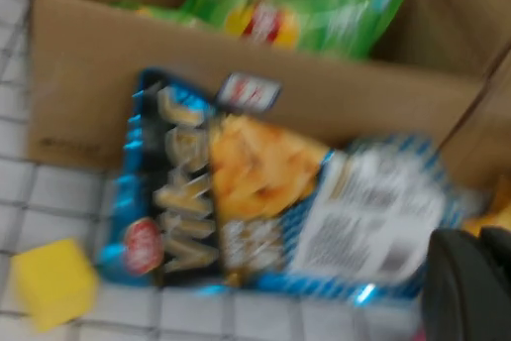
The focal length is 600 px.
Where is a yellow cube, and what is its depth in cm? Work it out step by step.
Position in the image: (55, 277)
Edge pixels: (41, 247), (72, 319)
Size in the image = √((72 − 41)² + (319 − 247)²) = 78 px
True size ≈ 4.9 cm
Depth = focal length × true size ÷ size in the image = 600 × 4.9 ÷ 78 = 37.7 cm
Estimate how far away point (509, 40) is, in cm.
43.8
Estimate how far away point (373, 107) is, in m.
0.43
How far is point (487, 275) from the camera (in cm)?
9.1
